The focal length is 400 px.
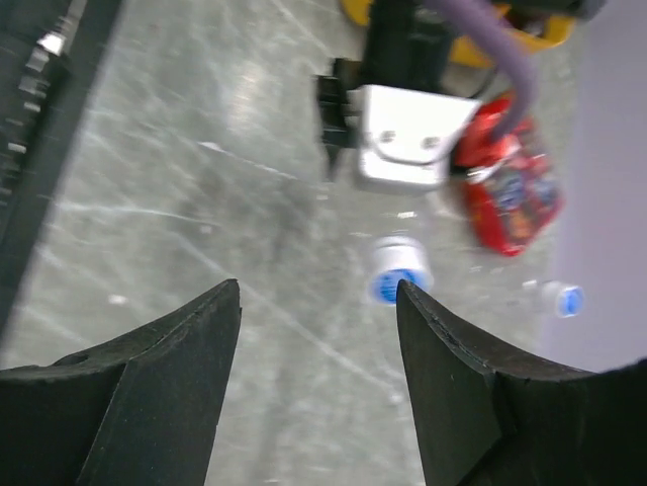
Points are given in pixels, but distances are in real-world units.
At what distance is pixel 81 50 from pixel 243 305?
0.950 ft

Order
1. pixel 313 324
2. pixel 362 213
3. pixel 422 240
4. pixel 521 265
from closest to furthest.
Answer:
pixel 313 324 → pixel 362 213 → pixel 422 240 → pixel 521 265

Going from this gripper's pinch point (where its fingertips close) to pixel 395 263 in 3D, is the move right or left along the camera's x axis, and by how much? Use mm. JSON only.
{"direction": "right", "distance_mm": 38}

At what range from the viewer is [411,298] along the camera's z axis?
122 millimetres

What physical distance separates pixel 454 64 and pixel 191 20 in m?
0.370

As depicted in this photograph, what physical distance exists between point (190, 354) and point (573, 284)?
28.23 inches

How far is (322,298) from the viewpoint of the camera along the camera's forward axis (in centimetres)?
47.7

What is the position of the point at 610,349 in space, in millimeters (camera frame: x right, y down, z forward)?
(415, 162, 586)

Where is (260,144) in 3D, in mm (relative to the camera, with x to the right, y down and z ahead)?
(-79, -107, 442)

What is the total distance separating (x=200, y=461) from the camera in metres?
0.106

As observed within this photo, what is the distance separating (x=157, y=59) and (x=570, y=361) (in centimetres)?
71.3

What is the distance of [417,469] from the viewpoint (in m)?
0.542

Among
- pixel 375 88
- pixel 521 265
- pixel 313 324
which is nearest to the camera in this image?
pixel 375 88

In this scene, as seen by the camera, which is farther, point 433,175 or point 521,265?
point 521,265

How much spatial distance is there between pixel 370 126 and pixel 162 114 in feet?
0.974

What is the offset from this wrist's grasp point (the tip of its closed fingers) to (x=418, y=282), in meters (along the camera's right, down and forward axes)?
(0.050, 0.003, 0.054)

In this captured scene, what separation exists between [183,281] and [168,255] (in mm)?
30

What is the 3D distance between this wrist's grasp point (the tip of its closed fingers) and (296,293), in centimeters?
31.6

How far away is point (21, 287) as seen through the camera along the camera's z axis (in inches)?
13.42

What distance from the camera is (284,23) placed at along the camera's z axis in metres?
0.457

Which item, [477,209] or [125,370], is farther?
[477,209]

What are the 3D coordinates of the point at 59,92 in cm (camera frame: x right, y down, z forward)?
(-24.7, -13.4, 35.7)

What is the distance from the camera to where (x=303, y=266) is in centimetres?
46.5

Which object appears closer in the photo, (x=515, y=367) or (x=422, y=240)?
(x=515, y=367)

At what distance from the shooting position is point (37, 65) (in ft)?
1.140

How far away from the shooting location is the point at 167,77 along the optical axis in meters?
0.398

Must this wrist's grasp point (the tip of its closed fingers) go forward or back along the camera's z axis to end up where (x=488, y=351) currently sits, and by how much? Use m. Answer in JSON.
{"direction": "back", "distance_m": 0.068}
